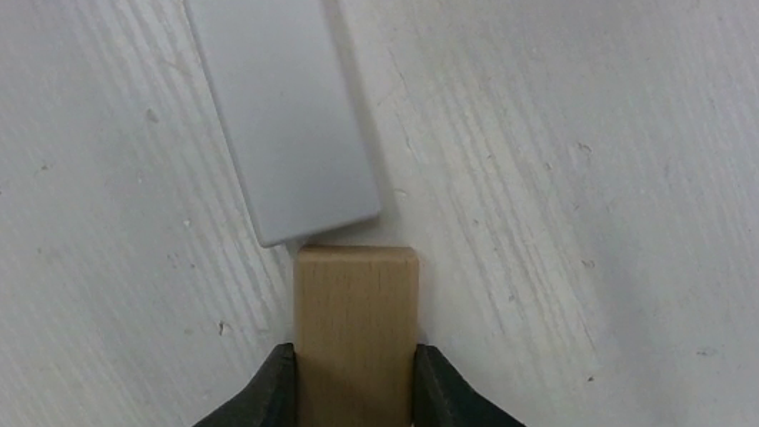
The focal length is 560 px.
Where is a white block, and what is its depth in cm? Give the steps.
Location: (260, 24)
Edge pixels: (222, 122), (346, 86)
Span in pixels = √((346 − 222)² + (122 − 86)²) = 129 px
Actual span ≈ 2.9 cm
Depth = focal length × actual span ÷ span in pixels = 560 × 2.9 ÷ 129 = 12.6 cm
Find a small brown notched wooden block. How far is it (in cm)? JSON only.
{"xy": [356, 294], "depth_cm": 13.1}
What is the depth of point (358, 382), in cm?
13.4
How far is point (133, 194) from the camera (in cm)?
14.3
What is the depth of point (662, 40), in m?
0.134
